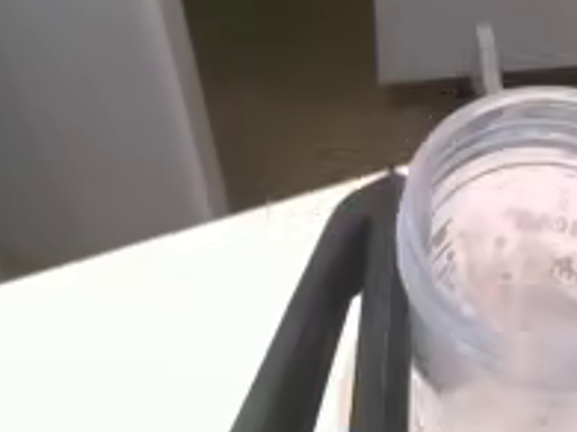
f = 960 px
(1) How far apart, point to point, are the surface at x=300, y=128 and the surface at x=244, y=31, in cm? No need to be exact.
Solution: 28 centimeters
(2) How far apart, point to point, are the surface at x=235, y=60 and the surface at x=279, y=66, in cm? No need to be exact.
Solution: 8 centimeters
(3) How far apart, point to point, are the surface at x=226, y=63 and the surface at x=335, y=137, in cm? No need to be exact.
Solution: 26 centimeters
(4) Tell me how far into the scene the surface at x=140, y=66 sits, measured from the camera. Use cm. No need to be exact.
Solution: 94 centimeters
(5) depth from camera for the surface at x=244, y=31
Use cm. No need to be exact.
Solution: 167 centimeters
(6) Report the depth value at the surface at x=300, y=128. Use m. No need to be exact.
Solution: 1.47 meters
